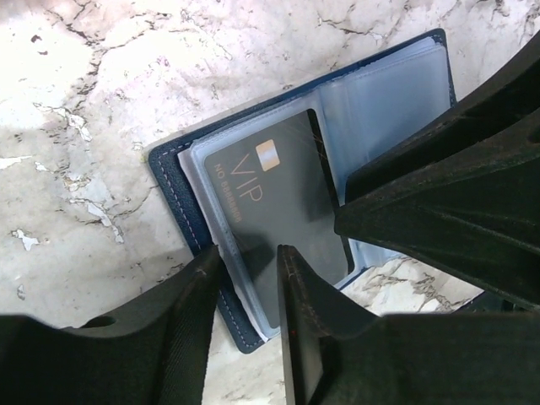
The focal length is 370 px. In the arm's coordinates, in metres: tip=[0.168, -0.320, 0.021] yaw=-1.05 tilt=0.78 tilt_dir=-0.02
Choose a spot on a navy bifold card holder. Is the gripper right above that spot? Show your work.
Navy bifold card holder: pixel (394, 101)
Where the gripper would land: (241, 247)
Error right in the image: about 0.074 m
Error up in the image: about 0.060 m
Image right, in the arm's axes = (cos(yaw), sin(yaw)) = (cos(-1.05), sin(-1.05)) = (0.498, -0.867)
Image up, in the arm's axes = (-sin(yaw), cos(yaw)) = (0.867, 0.498)
Move = error right * image right + error up * image up = 0.074 * (0.498, -0.867) + 0.060 * (0.867, 0.498) = (0.089, -0.034) m
New position = tip + move = (0.168, -0.320) + (0.089, -0.034) = (0.257, -0.354) m
Distance to move = sqrt(0.089^2 + (-0.034)^2) = 0.095 m
Lined up (within 0.02 m)? 0.095 >= 0.02, so no
